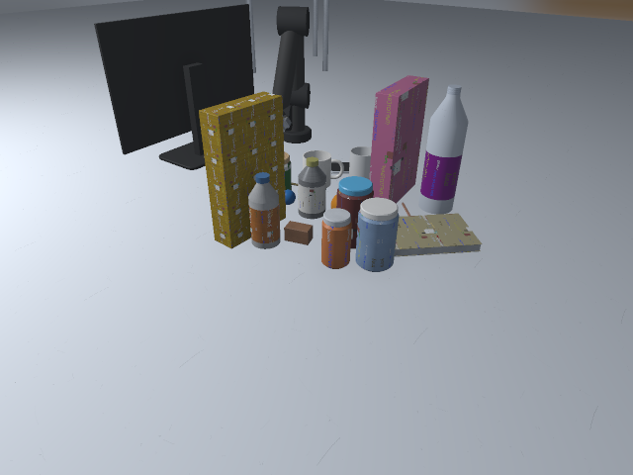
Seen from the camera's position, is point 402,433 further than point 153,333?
No

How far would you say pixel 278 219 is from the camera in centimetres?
105.2

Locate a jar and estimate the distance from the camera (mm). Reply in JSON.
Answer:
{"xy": [377, 235], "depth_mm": 942}

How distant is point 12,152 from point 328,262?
118.7cm

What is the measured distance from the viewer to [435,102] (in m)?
2.052

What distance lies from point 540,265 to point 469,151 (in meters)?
0.650

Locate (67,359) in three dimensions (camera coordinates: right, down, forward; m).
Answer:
(-0.411, 0.202, 0.783)

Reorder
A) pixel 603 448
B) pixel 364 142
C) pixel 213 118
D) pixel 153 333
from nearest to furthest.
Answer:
1. pixel 603 448
2. pixel 153 333
3. pixel 213 118
4. pixel 364 142

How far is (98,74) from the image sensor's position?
7.910ft

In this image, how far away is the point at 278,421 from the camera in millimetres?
687

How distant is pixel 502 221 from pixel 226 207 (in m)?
0.681

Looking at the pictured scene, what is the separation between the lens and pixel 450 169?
114.7 cm

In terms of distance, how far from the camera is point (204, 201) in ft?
4.133

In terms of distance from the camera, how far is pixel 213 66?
1.459 m

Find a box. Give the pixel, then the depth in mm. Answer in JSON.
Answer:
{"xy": [398, 137], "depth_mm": 1125}

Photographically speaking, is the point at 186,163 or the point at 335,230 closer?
the point at 335,230

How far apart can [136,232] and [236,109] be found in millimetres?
405

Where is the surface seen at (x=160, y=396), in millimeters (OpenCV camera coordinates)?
(-238, 242, 723)

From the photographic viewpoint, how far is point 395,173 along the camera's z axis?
1181 mm
